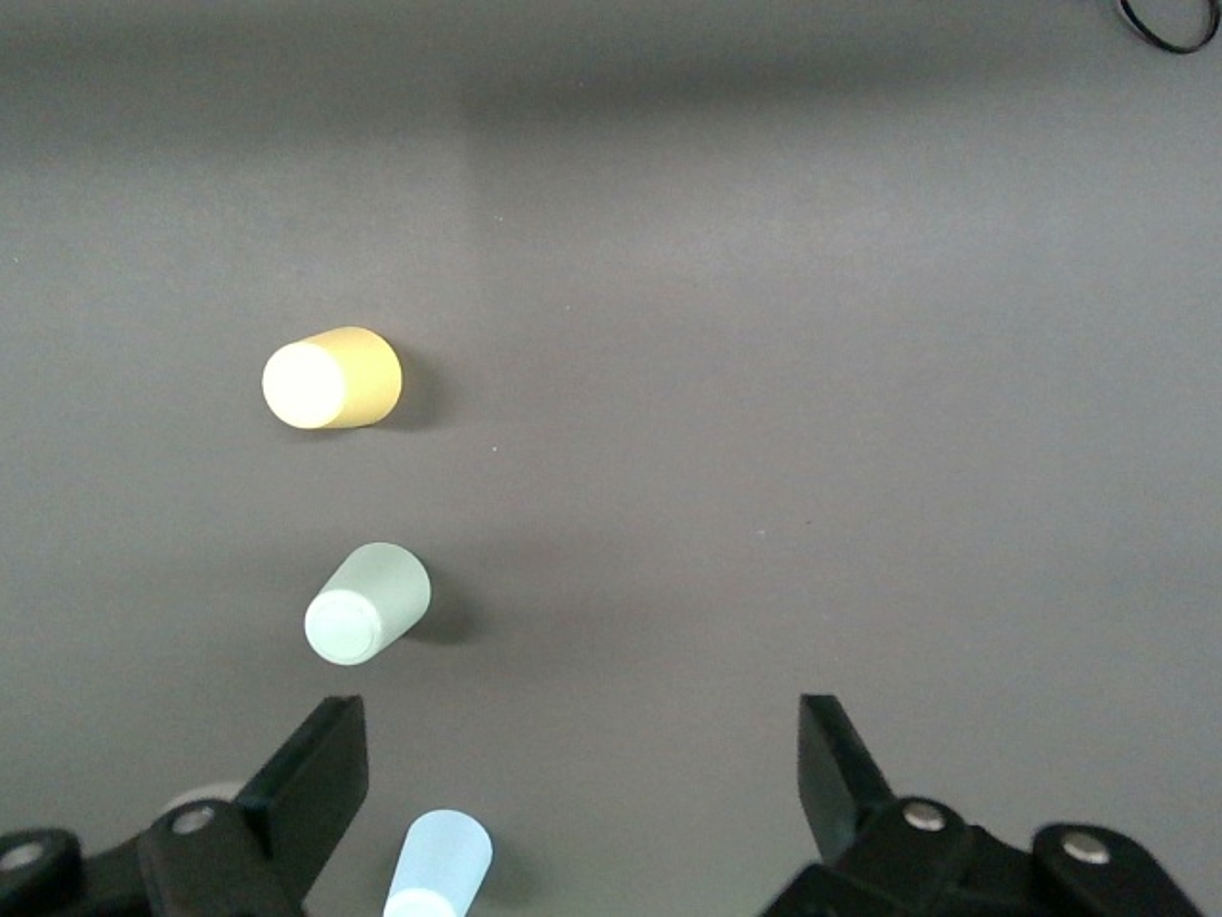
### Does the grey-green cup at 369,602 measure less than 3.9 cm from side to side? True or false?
false

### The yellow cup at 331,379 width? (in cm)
about 10.4 cm

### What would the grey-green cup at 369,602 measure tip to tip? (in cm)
about 10.6 cm

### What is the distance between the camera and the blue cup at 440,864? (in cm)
about 57.8 cm

